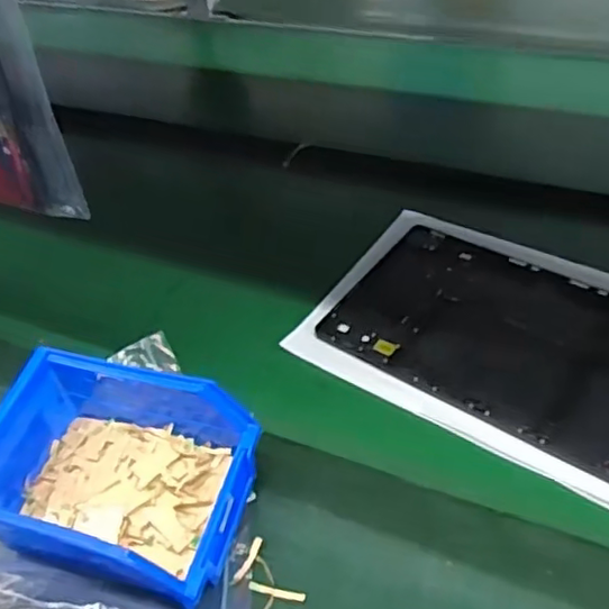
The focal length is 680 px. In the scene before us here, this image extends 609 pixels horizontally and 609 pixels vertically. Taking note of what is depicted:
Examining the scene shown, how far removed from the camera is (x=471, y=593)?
0.376 metres

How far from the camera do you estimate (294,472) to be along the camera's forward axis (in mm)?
434

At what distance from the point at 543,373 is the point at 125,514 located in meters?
0.292

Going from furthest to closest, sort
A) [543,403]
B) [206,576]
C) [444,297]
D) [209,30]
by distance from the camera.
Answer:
[209,30] → [444,297] → [543,403] → [206,576]

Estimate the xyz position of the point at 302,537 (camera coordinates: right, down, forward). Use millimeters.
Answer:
(-1, 134, 400)

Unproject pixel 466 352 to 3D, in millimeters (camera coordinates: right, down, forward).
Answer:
(117, 34, 502)

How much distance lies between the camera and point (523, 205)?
1.194 metres

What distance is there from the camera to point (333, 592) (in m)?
0.378

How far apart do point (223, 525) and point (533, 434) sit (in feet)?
0.673

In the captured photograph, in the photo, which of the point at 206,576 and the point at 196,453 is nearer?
the point at 206,576

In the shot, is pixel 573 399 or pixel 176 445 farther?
pixel 573 399

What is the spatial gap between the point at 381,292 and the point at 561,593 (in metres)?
0.249

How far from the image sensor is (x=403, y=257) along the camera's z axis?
0.576 meters

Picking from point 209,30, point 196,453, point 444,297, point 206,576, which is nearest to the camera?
point 206,576

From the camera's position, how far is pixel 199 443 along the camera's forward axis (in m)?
0.424

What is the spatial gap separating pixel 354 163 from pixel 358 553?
3.096 feet

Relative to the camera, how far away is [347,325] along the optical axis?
527mm

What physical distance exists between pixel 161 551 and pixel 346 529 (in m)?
0.107

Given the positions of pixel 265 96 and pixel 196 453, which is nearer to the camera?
pixel 196 453

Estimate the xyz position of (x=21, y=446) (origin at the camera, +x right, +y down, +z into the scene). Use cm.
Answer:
(-17.1, 8.6, 41.0)

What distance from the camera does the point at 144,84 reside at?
107.0cm

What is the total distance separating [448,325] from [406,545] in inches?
7.12

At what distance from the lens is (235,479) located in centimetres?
39.0
